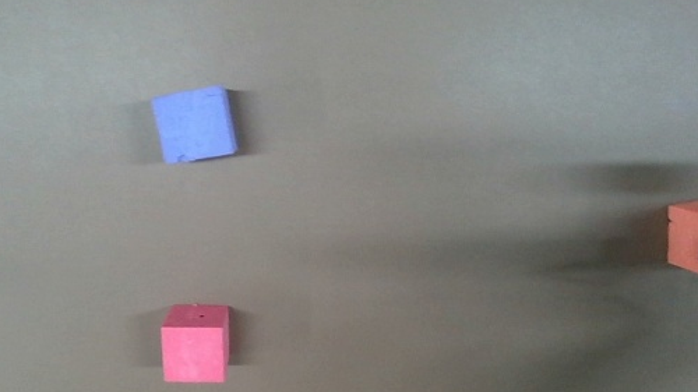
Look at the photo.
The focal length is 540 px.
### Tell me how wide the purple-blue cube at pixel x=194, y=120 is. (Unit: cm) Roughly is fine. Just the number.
6

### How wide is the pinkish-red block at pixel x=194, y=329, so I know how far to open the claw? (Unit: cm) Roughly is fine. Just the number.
6

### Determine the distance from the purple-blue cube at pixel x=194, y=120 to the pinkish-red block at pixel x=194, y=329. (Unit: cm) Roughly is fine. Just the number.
20

